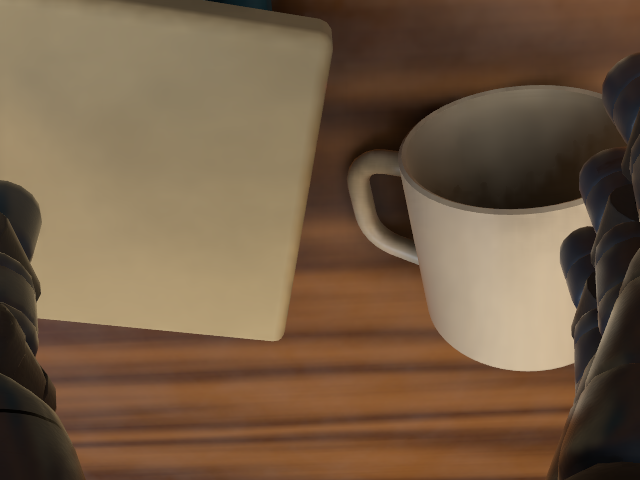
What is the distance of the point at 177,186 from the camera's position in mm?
195

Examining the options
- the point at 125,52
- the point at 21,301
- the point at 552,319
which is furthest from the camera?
the point at 552,319

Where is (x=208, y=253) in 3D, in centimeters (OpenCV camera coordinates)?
(-4.4, 0.5, 21.4)

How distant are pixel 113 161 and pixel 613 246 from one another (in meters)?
0.156

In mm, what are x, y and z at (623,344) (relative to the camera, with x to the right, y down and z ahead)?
(31, 11, 56)

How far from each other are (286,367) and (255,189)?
19.1 centimetres

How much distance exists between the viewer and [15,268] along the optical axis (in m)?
0.110

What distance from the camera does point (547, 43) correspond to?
0.753 feet

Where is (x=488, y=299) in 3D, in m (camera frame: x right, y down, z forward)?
(0.064, 0.023, 0.207)

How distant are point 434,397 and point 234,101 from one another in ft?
0.908

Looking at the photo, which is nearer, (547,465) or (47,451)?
(47,451)

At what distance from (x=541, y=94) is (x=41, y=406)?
22.3cm

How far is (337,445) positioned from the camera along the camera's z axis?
414 mm

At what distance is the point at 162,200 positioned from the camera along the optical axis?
198 mm

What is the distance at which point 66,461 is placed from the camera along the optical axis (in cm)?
7.6

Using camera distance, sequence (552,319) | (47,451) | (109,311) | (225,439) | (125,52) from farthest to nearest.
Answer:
(225,439)
(109,311)
(552,319)
(125,52)
(47,451)

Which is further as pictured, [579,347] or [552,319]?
[552,319]

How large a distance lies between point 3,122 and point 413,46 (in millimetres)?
158

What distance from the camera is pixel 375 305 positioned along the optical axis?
0.323 metres

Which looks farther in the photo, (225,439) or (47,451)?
(225,439)

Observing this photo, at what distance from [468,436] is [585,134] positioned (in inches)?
10.29

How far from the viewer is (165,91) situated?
6.81 inches

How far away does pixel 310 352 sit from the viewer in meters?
0.348
